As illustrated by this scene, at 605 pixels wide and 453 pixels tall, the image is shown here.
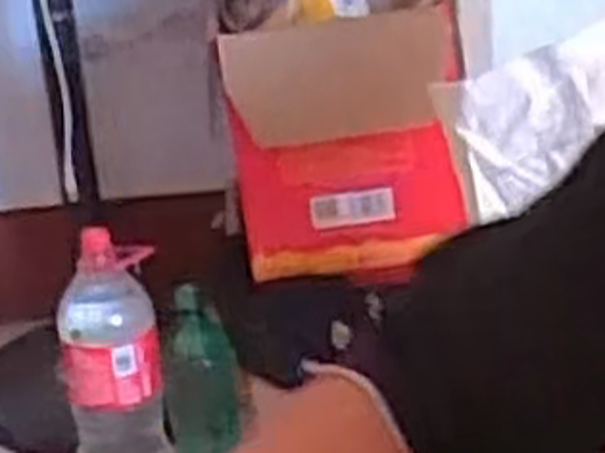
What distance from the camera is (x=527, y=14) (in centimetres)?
175.0

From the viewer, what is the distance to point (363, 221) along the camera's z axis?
1.39 m

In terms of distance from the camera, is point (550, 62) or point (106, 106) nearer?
point (550, 62)

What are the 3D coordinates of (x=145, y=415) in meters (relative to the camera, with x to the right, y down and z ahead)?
(-0.175, 0.211, 1.495)

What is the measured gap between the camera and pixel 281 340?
1.43 meters

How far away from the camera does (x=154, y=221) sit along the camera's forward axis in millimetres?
2031

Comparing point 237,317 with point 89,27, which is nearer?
point 237,317

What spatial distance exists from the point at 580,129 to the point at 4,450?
963 millimetres

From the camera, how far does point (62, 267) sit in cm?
205.4

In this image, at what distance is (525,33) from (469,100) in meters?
0.83

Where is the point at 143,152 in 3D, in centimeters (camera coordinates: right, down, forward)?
(-22.0, -10.2, 184.4)

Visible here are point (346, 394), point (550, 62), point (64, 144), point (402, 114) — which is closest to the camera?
point (346, 394)

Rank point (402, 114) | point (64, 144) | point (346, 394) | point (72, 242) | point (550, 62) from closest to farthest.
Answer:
point (346, 394)
point (550, 62)
point (402, 114)
point (64, 144)
point (72, 242)

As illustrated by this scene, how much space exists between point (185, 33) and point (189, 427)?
688 millimetres

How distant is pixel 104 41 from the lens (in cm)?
184.9

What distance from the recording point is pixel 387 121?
4.488 feet

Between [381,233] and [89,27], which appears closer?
[381,233]

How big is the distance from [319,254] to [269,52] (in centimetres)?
22.5

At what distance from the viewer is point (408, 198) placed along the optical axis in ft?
4.53

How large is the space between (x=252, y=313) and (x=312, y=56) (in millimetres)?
292

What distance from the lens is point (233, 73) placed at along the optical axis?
1315 millimetres

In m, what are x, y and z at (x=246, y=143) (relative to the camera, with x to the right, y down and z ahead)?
(-0.056, -0.083, 1.340)

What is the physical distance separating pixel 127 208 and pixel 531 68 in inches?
44.37
